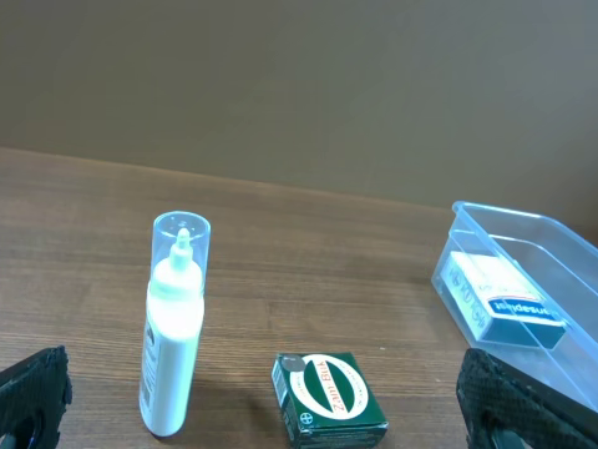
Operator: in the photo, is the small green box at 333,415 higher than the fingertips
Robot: No.
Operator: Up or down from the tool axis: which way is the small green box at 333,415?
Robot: Down.
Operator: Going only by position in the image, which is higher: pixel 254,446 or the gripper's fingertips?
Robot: The gripper's fingertips.
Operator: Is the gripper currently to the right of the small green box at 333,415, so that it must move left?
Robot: No.
